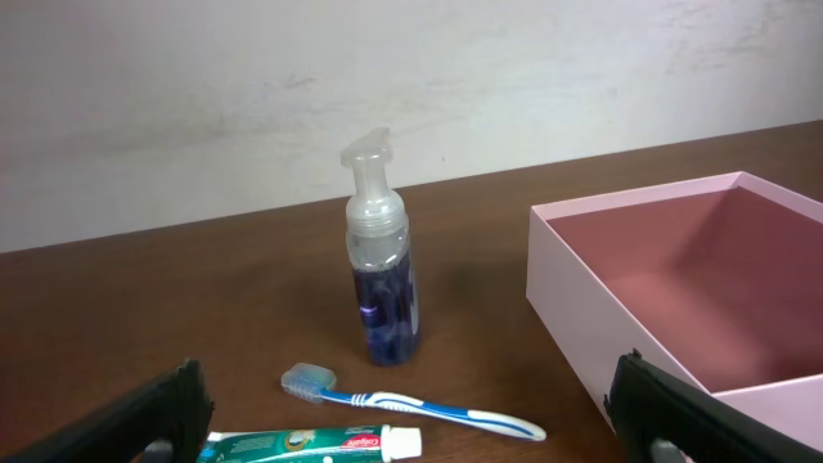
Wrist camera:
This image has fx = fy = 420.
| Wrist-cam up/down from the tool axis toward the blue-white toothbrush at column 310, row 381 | Down |
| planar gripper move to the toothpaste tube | 2.0 centimeters to the left, then 15.3 centimeters down |
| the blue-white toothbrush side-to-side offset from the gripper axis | 7.5 centimeters to the left |
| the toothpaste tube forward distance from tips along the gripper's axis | 9.9 centimeters |
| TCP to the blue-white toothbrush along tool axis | 15.7 centimeters |
